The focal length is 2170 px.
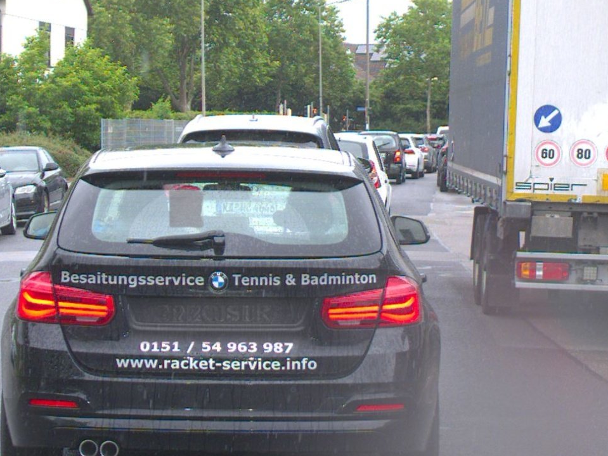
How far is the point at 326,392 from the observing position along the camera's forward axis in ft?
26.2

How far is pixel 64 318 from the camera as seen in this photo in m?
8.10

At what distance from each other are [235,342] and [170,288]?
32 cm

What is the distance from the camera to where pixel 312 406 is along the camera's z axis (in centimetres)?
807

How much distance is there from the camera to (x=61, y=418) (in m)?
7.99

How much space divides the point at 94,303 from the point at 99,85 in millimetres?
64966

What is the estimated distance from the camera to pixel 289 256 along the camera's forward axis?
8.67m

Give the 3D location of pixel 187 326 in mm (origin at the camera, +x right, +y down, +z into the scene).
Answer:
(-433, 364, 8057)

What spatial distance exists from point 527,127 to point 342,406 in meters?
7.59

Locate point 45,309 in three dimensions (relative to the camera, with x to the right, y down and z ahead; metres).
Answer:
(-0.97, 0.31, 8.16)

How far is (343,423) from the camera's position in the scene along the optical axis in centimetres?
796

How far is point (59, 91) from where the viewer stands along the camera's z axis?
7195 cm

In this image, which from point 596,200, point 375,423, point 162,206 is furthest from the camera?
point 596,200

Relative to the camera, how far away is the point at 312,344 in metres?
8.00

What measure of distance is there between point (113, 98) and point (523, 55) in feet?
192

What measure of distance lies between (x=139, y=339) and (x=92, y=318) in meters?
0.19

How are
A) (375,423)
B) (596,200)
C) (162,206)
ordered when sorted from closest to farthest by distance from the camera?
(375,423)
(162,206)
(596,200)

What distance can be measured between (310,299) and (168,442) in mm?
736

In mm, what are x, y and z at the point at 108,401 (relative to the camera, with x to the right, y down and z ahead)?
(-711, 627, 7922)

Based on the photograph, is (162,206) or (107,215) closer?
(107,215)

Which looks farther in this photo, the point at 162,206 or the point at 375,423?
the point at 162,206

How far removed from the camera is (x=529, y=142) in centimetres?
1528

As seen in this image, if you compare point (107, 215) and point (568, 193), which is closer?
point (107, 215)
